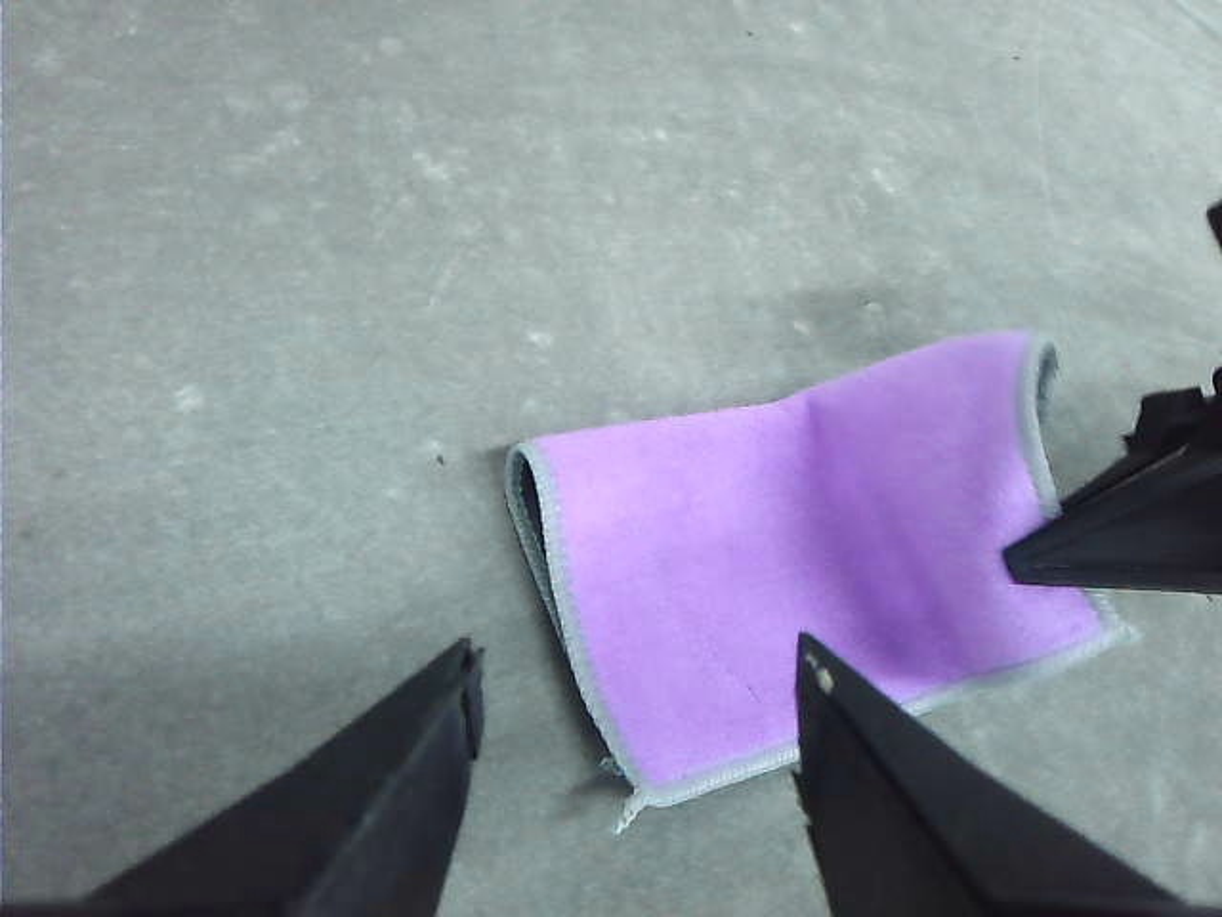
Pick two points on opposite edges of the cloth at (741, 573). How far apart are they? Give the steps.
Physical size ~ 16.5 cm
Edges: (562, 636), (1048, 468)
Size in pixels = sqrt((1048 - 562)**2 + (636 - 468)**2) = 514 px
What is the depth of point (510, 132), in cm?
39.7
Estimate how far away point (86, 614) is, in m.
0.242
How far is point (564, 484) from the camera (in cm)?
29.1
